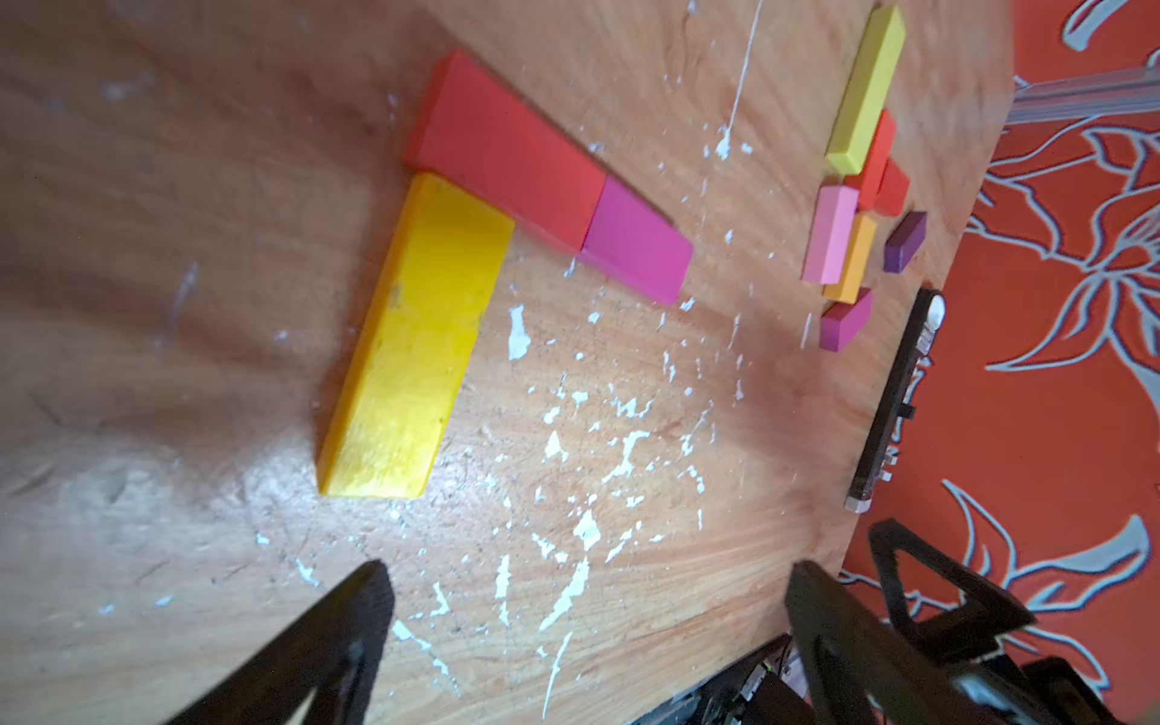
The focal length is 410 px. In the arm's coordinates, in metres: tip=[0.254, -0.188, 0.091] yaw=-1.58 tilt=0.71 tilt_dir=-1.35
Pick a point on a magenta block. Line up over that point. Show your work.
Magenta block: pixel (633, 251)
Spot straight below the gripper: (456, 444)
Offset right in the image ≈ 0.072 m
Offset up in the image ≈ 0.062 m
Image right, in the arm's axes = (cos(yaw), sin(yaw)) = (cos(-1.58), sin(-1.58)) = (-0.009, -1.000)
Image up, in the arm's axes = (-sin(yaw), cos(yaw)) = (1.000, -0.009)
Move = offset right × image right + offset up × image up = 0.072 × (-0.009, -1.000) + 0.062 × (1.000, -0.009) = (0.061, -0.073) m
Goal = tip + move = (0.254, -0.188) + (0.061, -0.073) = (0.315, -0.261) m
Distance to move = √(0.061² + (-0.073)²) = 0.095 m
Lined up before moving (within 0.02 m)? 0.095 ≥ 0.02, so no
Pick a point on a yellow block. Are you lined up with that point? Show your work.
Yellow block: pixel (414, 339)
Spot straight below the gripper: (456, 444)
Offset right in the image ≈ -0.013 m
Offset up in the image ≈ 0.044 m
Image right, in the arm's axes = (cos(yaw), sin(yaw)) = (cos(-1.58), sin(-1.58)) = (-0.009, -1.000)
Image up, in the arm's axes = (-sin(yaw), cos(yaw)) = (1.000, -0.009)
Move = offset right × image right + offset up × image up = -0.013 × (-0.009, -1.000) + 0.044 × (1.000, -0.009) = (0.044, 0.013) m
Goal = tip + move = (0.254, -0.188) + (0.044, 0.013) = (0.298, -0.175) m
Distance to move = √(0.044² + 0.013²) = 0.046 m
Lined up (within 0.02 m)? 0.046 ≥ 0.02, so no
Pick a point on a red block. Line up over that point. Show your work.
Red block: pixel (508, 164)
Spot straight below the gripper: (456, 444)
Offset right in the image ≈ 0.019 m
Offset up in the image ≈ 0.089 m
Image right, in the arm's axes = (cos(yaw), sin(yaw)) = (cos(-1.58), sin(-1.58)) = (-0.009, -1.000)
Image up, in the arm's axes = (-sin(yaw), cos(yaw)) = (1.000, -0.009)
Move = offset right × image right + offset up × image up = 0.019 × (-0.009, -1.000) + 0.089 × (1.000, -0.009) = (0.089, -0.020) m
Goal = tip + move = (0.254, -0.188) + (0.089, -0.020) = (0.343, -0.208) m
Distance to move = √(0.089² + (-0.020)²) = 0.091 m
Lined up before moving (within 0.02 m)? 0.091 ≥ 0.02, so no
